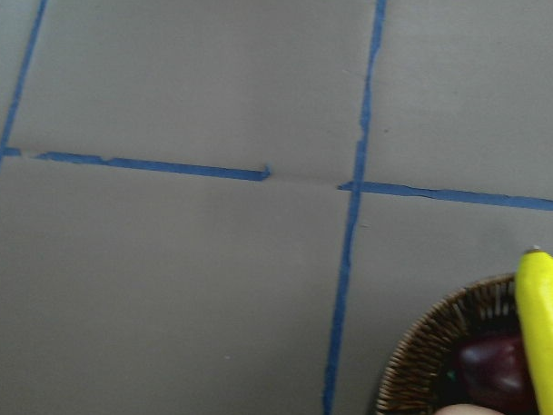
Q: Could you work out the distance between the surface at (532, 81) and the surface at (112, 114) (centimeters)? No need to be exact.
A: It comes to 43 centimeters.
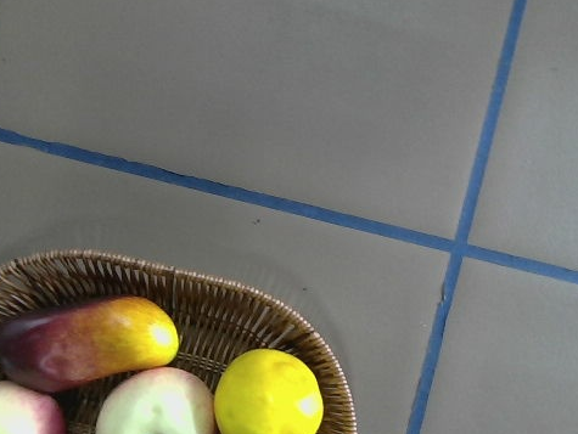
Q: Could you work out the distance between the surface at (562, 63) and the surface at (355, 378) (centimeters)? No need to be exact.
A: It comes to 30 centimeters.
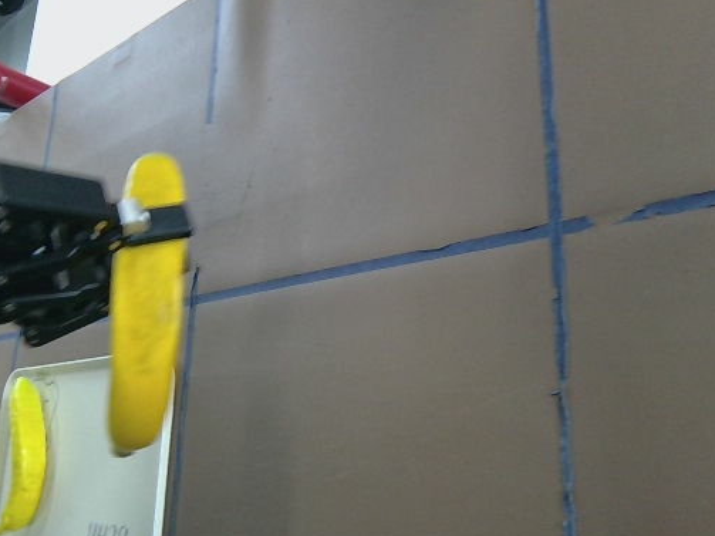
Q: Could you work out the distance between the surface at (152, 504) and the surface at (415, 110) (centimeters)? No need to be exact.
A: It comes to 46 centimeters.
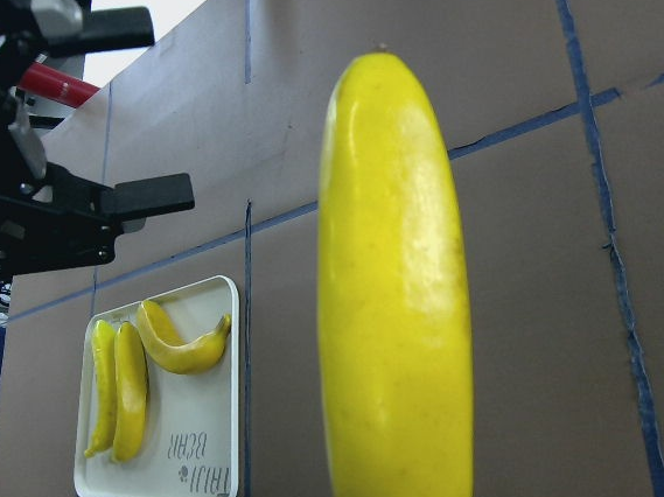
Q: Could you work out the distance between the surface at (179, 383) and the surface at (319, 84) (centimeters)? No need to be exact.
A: It comes to 41 centimeters.
